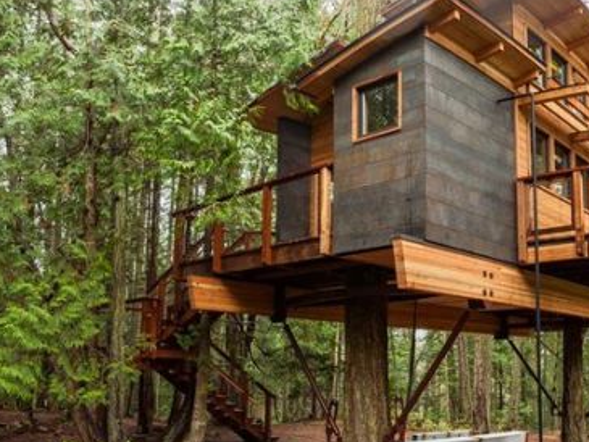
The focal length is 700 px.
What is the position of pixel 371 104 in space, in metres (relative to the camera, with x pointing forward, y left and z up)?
(9.51, -1.07, 1.58)

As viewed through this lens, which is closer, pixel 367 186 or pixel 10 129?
pixel 367 186

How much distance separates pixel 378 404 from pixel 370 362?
2.05ft

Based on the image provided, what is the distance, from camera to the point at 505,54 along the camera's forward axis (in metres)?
9.47

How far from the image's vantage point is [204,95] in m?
10.6

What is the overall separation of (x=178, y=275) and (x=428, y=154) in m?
5.19

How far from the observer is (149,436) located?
15.7 m

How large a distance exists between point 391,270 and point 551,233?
7.69 ft

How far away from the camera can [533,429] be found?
90.1 feet

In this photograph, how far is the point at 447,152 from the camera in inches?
340

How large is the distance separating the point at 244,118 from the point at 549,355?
936 inches

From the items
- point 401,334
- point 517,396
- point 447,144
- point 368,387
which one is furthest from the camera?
point 401,334

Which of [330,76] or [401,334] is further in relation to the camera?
[401,334]

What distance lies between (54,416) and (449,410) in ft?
62.7

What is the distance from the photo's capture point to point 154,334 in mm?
12629

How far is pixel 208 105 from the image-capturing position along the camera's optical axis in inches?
372

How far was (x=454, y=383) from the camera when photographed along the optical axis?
31638mm

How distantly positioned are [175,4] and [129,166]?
173 inches

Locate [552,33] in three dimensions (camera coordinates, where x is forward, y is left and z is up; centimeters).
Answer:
(1165, -444, 323)

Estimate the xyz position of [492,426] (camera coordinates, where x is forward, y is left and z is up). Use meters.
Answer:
(26.61, -7.76, -8.03)

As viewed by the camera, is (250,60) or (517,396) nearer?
(250,60)

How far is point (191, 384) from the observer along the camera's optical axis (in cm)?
1332

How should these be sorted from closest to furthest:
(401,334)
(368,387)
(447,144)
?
1. (447,144)
2. (368,387)
3. (401,334)
